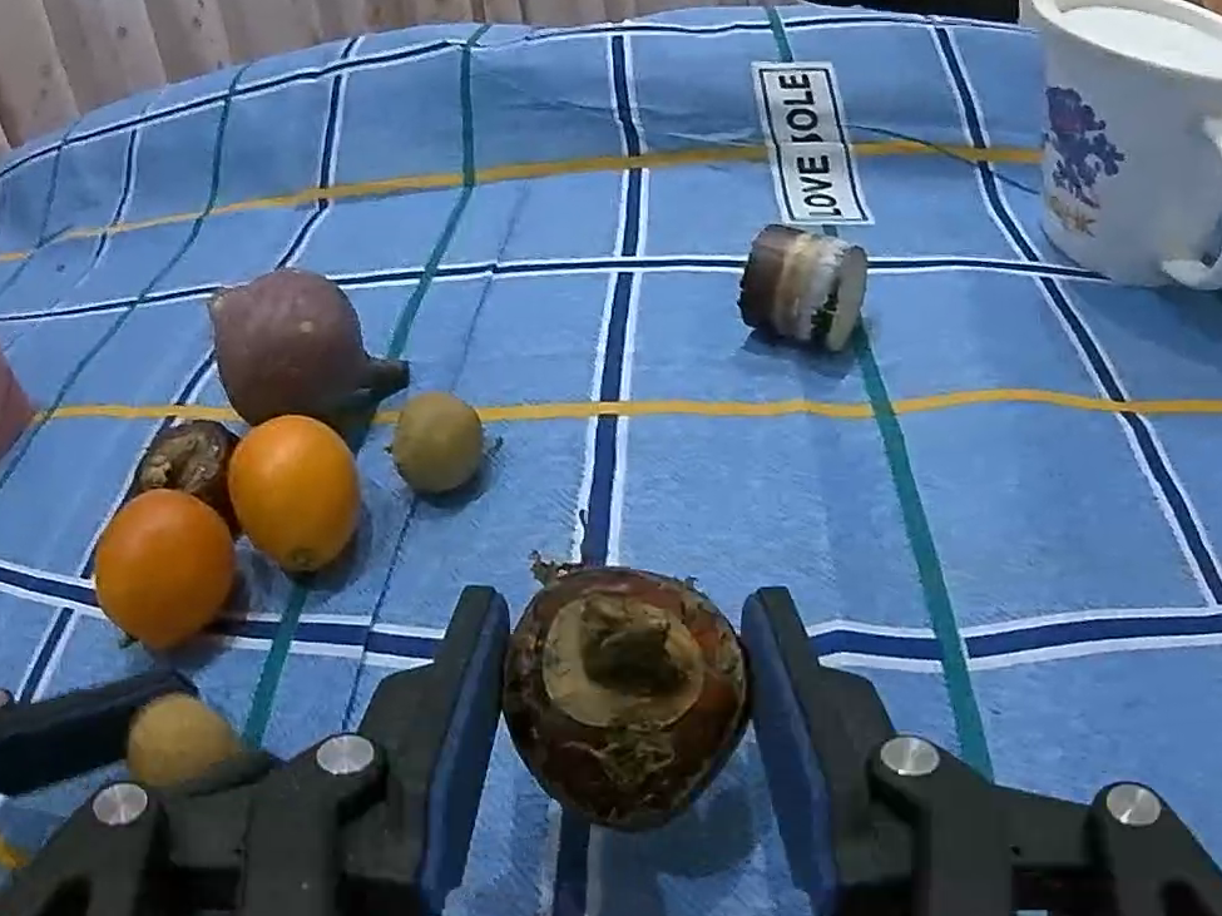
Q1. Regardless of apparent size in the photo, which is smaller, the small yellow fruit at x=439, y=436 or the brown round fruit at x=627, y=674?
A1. the small yellow fruit

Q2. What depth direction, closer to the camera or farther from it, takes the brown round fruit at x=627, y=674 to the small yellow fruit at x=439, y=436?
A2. farther

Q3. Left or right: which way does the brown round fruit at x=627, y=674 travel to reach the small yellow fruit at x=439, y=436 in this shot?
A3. left

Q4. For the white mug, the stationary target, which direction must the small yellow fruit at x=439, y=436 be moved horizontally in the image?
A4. right

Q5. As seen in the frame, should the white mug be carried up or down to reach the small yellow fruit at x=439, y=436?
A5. down

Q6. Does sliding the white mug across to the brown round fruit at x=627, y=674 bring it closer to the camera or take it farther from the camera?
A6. closer

